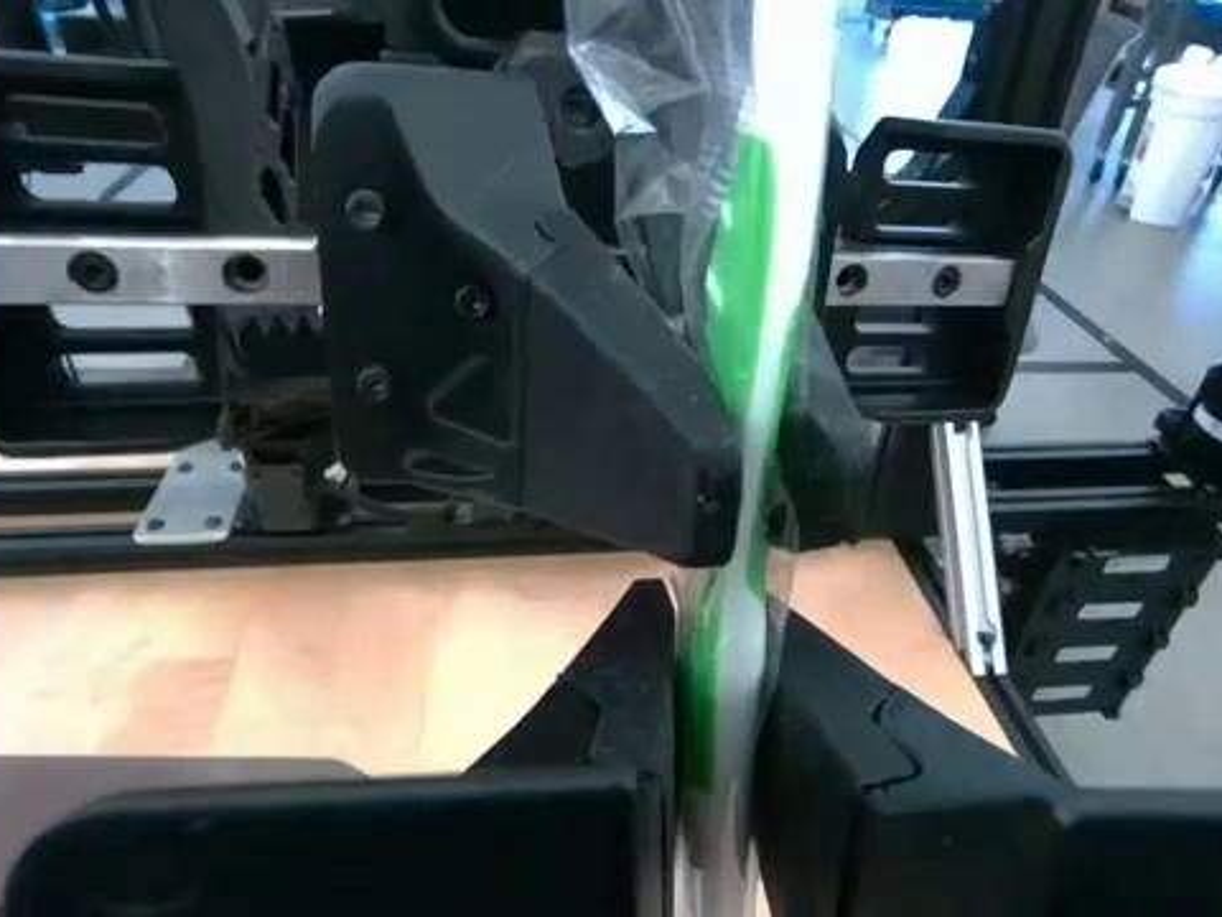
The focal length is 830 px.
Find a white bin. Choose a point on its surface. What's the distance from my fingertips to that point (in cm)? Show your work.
Where the fingertips would meet: at (699, 610), depth ≈ 11.0 cm
White bin: at (1202, 90), depth ≈ 328.7 cm
Forward = object depth − fingertip depth = 328.7 − 11.0 = 317.7 cm
Right of the fingertips ≈ 232.9 cm
Down from the fingertips ≈ -153.5 cm
Straight-line distance = √(forward² + right² + down²) = √(317.7² + 232.9² + (-153.5)²) = 422.8 cm
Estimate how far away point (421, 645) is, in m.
0.425
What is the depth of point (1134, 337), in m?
2.705
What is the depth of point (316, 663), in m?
0.412
